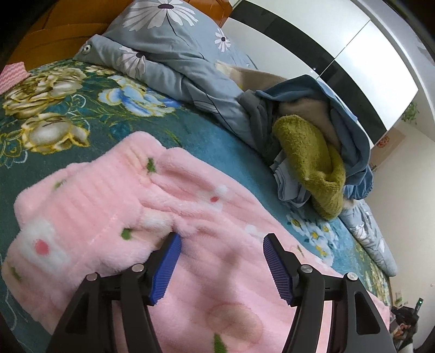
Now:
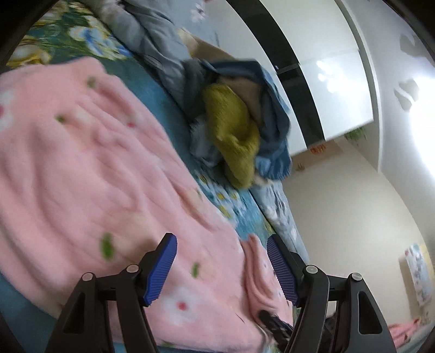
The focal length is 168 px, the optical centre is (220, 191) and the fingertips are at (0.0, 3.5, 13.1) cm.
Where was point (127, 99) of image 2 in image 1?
[202, 173]
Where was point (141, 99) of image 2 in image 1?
[210, 154]
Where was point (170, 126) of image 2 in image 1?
[251, 175]
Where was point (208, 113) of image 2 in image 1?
[286, 150]
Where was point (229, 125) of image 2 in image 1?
[312, 160]
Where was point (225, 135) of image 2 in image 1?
[311, 172]
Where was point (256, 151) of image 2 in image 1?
[344, 182]
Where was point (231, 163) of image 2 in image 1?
[322, 200]
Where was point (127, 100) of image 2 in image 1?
[202, 174]
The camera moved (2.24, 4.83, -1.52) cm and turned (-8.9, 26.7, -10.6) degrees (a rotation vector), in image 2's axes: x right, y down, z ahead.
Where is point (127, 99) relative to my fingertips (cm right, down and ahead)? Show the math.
In image 1: (202, 173)
Lens distortion: too large to triangulate
Estimated depth ~ 13.0 cm
Right of the camera ~ -9.2 cm
Down from the camera ~ -9.2 cm
From the fingertips = (right, down, depth) - fingertips = (-9.2, -9.2, 13.0) - (0.0, 3.5, 13.1) = (-9.2, -12.7, -0.1) cm
If I closed now, would that point be between the fingertips? no
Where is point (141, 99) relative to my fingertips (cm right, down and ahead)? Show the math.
In image 1: (210, 154)
Lens distortion: too large to triangulate
Estimated depth ~ 23.7 cm
Right of the camera ~ -13.7 cm
Down from the camera ~ -16.2 cm
From the fingertips = (right, down, depth) - fingertips = (-13.7, -16.2, 23.7) - (0.0, 3.5, 13.1) = (-13.7, -19.7, 10.6) cm
If I closed now, would that point be between the fingertips? no
